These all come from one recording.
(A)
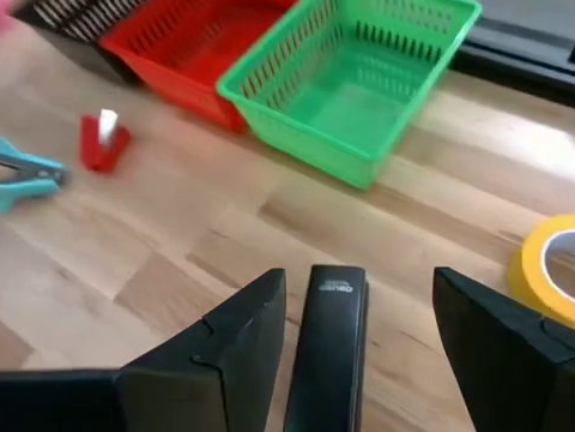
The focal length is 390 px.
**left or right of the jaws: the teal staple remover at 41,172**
left

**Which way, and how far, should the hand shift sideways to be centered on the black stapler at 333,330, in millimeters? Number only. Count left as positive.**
8

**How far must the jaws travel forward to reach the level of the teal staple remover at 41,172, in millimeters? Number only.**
179

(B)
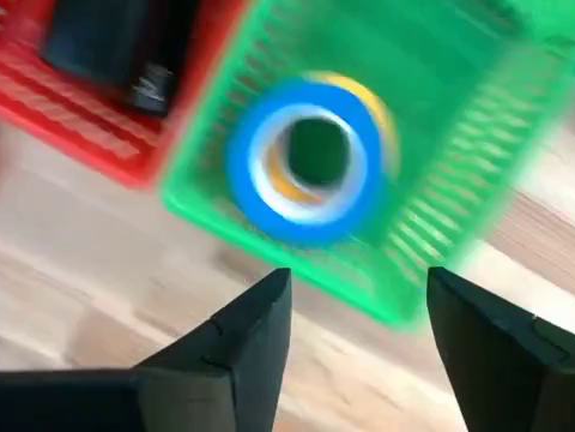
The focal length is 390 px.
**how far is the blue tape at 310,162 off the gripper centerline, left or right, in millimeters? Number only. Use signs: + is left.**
19

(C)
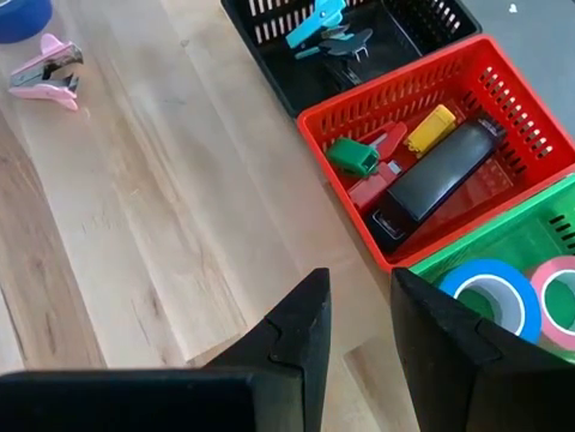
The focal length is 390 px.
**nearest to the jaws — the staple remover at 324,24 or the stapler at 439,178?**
stapler

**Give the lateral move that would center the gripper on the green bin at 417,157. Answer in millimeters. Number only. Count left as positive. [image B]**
-35

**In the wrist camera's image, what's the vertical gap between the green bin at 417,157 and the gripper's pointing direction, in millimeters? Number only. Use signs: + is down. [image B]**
-14

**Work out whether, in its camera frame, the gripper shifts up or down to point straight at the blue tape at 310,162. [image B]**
up

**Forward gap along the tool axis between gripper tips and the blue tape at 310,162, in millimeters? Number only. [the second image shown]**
94

